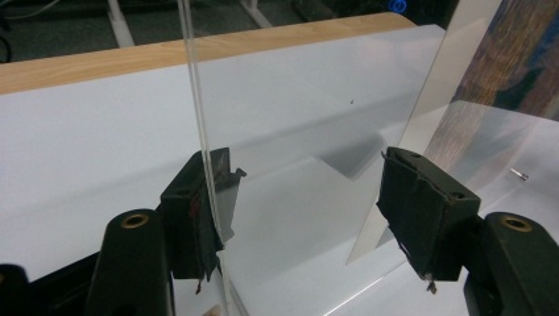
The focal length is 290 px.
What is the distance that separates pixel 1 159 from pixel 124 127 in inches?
3.67

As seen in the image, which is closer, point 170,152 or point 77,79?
point 170,152

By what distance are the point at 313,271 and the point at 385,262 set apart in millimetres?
62

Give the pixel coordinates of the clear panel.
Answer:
[203, 132]

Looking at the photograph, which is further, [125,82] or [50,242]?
[125,82]

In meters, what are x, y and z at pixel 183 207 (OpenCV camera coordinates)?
(-0.023, 0.012, 0.070)

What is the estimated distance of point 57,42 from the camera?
1.35 metres

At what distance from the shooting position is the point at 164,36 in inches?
60.11

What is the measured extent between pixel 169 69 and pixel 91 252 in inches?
8.72

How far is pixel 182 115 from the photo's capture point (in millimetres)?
294

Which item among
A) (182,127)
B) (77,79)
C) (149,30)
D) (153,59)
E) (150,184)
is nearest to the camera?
(150,184)

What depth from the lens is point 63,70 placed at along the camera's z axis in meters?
0.33

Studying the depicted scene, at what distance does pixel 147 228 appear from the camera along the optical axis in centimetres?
6.3

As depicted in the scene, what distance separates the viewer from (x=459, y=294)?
0.22 m

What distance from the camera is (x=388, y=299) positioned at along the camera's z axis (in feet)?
0.69

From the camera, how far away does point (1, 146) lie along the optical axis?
0.783 feet

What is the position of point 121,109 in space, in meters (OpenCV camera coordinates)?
(-0.158, -0.049, 0.285)

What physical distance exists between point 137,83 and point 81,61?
101 mm
